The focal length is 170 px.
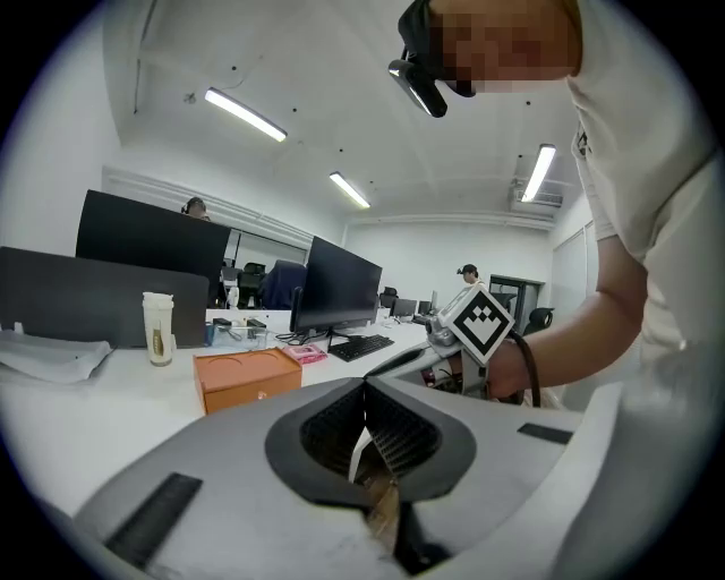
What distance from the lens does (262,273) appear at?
260.7 centimetres

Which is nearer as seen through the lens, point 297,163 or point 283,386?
point 283,386

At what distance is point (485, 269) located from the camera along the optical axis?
3.138 meters

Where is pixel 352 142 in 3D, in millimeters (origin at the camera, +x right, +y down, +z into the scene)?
(-156, -2613, 2487)

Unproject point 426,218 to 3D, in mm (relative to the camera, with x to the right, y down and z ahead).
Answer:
(1483, -1626, 3614)

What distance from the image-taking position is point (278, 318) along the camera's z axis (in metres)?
1.122

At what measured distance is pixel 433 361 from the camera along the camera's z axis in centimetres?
17.6

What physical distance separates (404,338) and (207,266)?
125.9 cm

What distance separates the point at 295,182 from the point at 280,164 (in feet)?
1.925

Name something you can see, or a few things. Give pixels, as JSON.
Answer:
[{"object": "cup", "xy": [158, 329]}]

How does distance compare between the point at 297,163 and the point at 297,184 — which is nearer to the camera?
the point at 297,163

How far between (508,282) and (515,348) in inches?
160.21

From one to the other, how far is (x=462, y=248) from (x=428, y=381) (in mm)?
4002

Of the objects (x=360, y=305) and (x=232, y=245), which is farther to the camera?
(x=232, y=245)

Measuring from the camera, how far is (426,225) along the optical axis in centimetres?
384.9

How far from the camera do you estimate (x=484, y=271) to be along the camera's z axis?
3.151 metres

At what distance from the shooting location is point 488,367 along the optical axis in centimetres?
16.5

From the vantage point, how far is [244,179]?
271.3 cm
